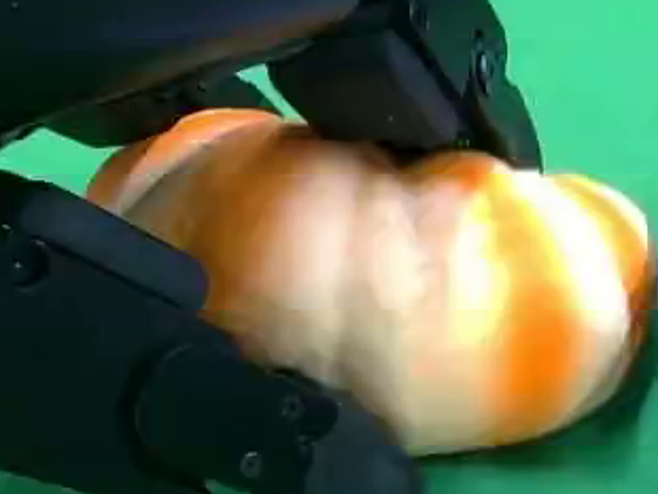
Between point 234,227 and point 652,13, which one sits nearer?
point 234,227

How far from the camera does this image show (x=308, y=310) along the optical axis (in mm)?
127

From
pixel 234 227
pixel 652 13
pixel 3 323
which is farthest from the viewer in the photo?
pixel 652 13

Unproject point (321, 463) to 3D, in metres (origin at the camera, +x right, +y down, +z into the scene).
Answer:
(-0.001, 0.029, 0.113)

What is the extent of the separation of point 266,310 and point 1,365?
0.047m

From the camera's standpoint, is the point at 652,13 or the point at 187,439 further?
the point at 652,13

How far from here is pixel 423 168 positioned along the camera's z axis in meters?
0.137

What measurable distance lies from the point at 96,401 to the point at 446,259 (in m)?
0.057

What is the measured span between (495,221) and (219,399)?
5.3cm

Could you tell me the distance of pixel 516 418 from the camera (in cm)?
13.1

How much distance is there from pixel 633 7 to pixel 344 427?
0.830 ft

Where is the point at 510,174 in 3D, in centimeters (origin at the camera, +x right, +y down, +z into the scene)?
(3.0, -1.2, 13.6)

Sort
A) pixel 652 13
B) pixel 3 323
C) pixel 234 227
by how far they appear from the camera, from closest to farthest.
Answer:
pixel 3 323 → pixel 234 227 → pixel 652 13

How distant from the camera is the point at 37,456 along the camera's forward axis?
0.091 meters

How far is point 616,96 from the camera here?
0.248 m

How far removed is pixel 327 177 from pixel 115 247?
1.71 inches

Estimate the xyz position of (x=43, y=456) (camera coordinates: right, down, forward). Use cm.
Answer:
(-3.0, 2.3, 9.1)

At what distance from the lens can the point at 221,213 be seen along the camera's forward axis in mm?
132

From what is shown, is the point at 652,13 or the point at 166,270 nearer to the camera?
the point at 166,270

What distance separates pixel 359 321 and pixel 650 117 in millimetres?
149

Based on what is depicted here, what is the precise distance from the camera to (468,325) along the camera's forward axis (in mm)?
126

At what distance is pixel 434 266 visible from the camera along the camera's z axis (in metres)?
0.128

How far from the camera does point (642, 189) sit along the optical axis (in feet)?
0.675
